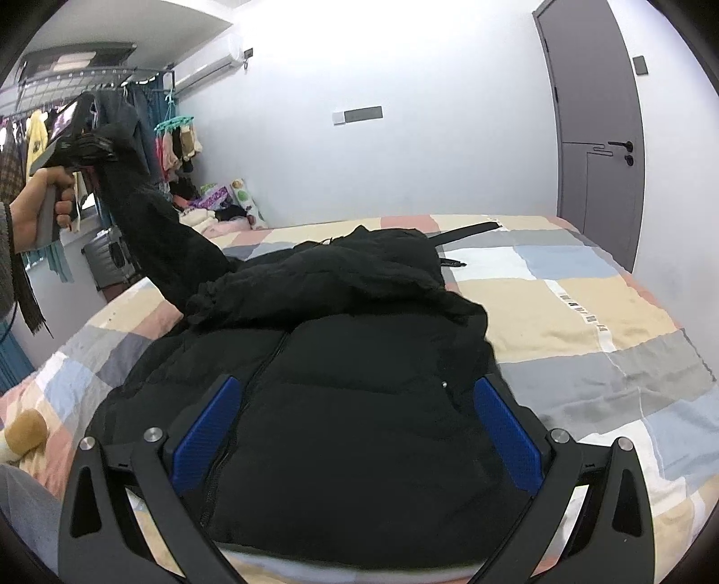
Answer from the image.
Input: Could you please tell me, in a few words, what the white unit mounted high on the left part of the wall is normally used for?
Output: Cooling or heating the room's air
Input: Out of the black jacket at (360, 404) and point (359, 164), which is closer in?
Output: the black jacket at (360, 404)
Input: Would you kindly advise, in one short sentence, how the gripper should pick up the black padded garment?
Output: Pinch a fold of the fabric gently and lift it slowly so that it doesn't snag or slip.
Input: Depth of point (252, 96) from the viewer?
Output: 1.57 m
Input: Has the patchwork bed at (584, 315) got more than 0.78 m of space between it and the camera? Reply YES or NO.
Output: NO
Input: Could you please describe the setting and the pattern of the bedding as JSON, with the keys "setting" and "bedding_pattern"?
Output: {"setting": "bedroom", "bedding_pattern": "multicoloured patchwork checks"}
